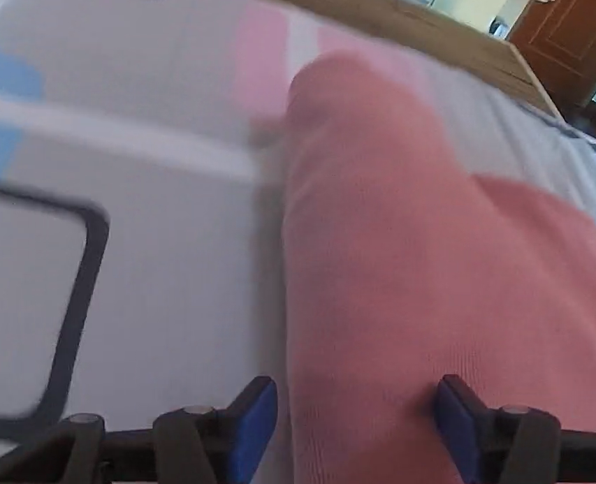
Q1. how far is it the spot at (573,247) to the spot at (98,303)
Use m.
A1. about 0.230 m

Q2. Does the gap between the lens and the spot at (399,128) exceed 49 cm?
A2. no

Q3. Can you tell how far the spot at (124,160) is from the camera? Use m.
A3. about 0.224 m

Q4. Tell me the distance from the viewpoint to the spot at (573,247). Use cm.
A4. about 24.8 cm

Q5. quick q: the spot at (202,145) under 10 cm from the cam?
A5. no

